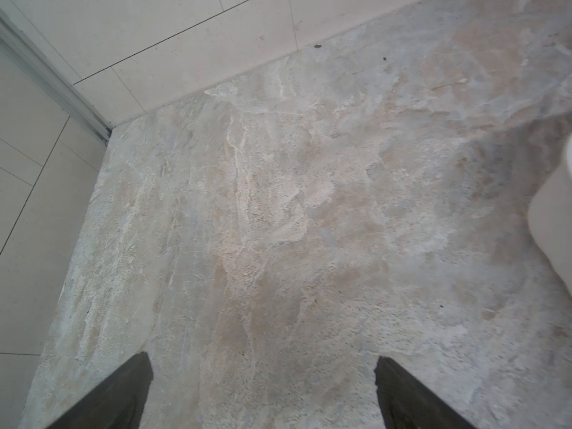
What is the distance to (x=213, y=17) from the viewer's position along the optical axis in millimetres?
342

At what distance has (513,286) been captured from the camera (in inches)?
6.82

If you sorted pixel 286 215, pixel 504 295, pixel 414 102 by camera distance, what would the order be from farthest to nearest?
pixel 414 102
pixel 286 215
pixel 504 295

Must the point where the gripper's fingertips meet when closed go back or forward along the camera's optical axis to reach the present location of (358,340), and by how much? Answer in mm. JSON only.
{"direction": "forward", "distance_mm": 85}

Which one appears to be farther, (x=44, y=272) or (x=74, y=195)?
(x=74, y=195)

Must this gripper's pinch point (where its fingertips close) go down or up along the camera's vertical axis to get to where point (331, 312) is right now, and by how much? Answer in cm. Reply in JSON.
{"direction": "down", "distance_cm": 2.1}

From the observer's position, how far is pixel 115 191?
34.0cm

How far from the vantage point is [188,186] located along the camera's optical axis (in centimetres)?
29.8

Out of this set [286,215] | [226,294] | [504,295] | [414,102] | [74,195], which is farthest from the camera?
[74,195]

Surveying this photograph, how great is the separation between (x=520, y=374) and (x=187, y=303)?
0.247m

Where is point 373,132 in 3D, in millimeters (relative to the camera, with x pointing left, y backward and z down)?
(-91, -262, -81)

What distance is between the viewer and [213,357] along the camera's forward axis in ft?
0.649

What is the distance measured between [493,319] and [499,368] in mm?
27

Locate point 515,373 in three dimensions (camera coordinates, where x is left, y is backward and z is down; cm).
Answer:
(-13.8, -15.4, 9.0)

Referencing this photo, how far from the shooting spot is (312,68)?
0.345 metres

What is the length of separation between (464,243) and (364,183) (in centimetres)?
9.0

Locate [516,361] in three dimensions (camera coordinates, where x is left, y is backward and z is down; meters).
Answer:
(-0.141, -0.156, 0.084)

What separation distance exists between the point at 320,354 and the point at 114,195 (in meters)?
0.343

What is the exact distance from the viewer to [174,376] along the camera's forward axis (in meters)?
0.198

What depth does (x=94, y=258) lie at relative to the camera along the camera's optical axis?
0.288 m

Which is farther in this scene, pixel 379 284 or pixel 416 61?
pixel 416 61

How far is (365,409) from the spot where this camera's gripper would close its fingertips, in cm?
11.2

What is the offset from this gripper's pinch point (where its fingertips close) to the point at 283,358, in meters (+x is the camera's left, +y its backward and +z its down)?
(-0.004, -0.091, 0.053)

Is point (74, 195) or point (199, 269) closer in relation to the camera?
point (199, 269)

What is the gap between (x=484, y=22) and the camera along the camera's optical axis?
0.961 feet

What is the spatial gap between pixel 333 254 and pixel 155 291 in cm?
18.4

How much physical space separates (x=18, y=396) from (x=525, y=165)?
0.518m
